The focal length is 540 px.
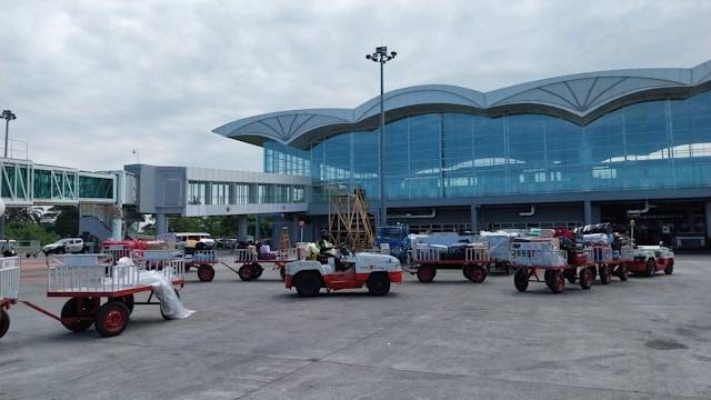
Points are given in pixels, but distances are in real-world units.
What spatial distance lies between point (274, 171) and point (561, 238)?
5165 cm

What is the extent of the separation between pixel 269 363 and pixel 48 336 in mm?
5251

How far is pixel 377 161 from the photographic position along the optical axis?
195 feet

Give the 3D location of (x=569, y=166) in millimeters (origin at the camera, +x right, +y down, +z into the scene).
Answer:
(20160, -3194, 51156)

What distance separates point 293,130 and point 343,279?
1897 inches

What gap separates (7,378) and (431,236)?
20.8m

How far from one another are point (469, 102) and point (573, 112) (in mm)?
9639

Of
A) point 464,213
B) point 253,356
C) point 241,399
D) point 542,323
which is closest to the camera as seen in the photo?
point 241,399

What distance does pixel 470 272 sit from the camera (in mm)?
20422

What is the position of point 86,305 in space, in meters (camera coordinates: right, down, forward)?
(-5.39, 2.10, 10.86)

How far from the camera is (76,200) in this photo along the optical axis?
116 ft

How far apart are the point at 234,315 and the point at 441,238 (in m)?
14.5

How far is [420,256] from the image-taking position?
2084 cm

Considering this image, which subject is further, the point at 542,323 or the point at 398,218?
the point at 398,218

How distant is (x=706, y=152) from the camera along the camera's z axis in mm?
46844

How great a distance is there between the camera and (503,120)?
54688 millimetres

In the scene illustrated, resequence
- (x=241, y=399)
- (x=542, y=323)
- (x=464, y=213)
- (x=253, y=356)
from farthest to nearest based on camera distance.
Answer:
1. (x=464, y=213)
2. (x=542, y=323)
3. (x=253, y=356)
4. (x=241, y=399)

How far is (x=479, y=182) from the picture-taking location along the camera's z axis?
178ft

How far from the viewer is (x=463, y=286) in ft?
61.7

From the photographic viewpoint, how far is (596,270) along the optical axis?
19.5 meters

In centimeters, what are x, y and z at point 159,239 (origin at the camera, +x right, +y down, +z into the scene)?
(-1218, 245, 3372)

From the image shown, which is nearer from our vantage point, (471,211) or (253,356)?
(253,356)

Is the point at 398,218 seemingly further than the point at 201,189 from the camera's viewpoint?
Yes
